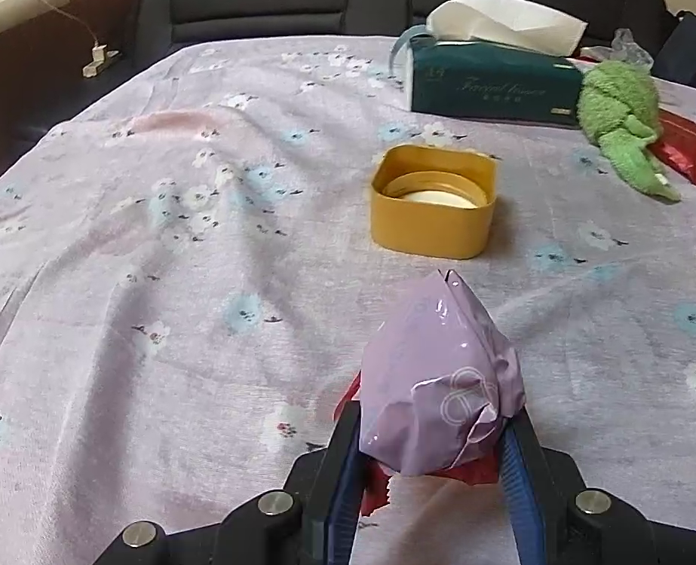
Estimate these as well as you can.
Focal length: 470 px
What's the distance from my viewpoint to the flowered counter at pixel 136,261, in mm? ~238 mm
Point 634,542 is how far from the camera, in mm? ~57 mm
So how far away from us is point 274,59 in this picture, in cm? ~48.6 cm
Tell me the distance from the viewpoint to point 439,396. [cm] ~9.8 cm
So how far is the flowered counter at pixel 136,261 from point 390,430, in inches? ~7.6 in
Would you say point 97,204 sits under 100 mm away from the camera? no
